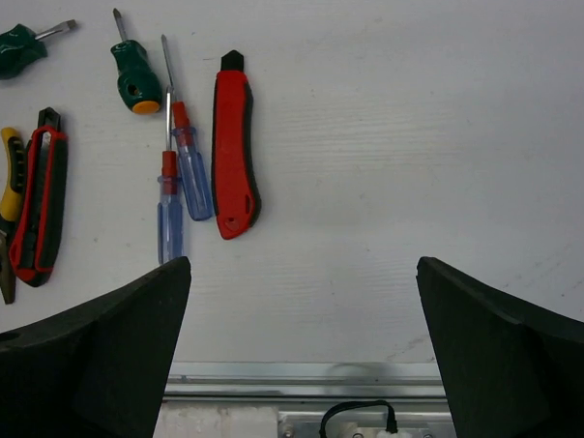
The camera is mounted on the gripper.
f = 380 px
Which border of the frame, right or left, lies nearest the green screwdriver at pixel (139,87)?

left

Moving your eyes downward from the top of the picture, which do you hit first: the blue-handled screwdriver at pixel (197,191) or the green screwdriver at pixel (139,87)?

the green screwdriver

Scanning sideways across the image, starting from which edge, right or left, would the green screwdriver at pixel (139,87) turn up sooner?

left

For someone facing the lens head-on, which arm, right or left, would have to reach across their body to touch the blue-handled screwdriver at pixel (197,191)?

left

